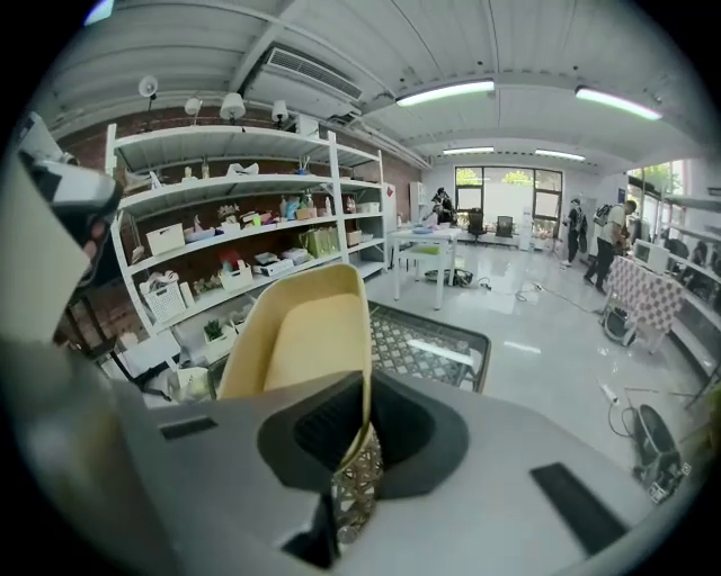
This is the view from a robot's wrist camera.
Give a pixel on any table, and its distance along the optical axis in m.
(426, 344), 0.46 m
